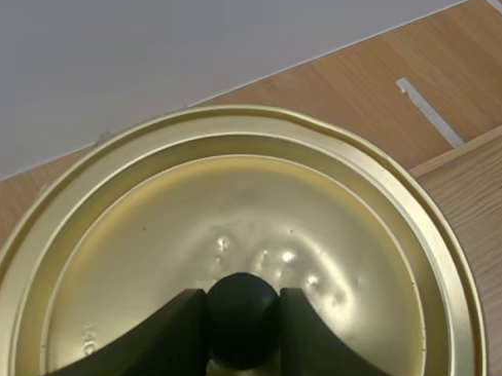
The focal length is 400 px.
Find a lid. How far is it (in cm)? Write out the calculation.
Position in the image: (200, 195)
Edge pixels: (5, 245), (471, 279)
Apparent size = √((471 − 5)² + (279 − 245)²) = 467 px
True size ≈ 15.8 cm
Distance from the camera = focal length × true size / apparent size = 400 × 15.8 / 467 = 13.5 cm
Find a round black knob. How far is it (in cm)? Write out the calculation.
Position in the image: (243, 323)
Edge pixels: (241, 273), (244, 367)
Apparent size = √((244 − 241)² + (367 − 273)²) = 94 px
True size ≈ 2.8 cm
Distance from the camera = focal length × true size / apparent size = 400 × 2.8 / 94 = 11.9 cm
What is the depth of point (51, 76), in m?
0.251
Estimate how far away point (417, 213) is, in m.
0.147
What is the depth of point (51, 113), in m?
0.276
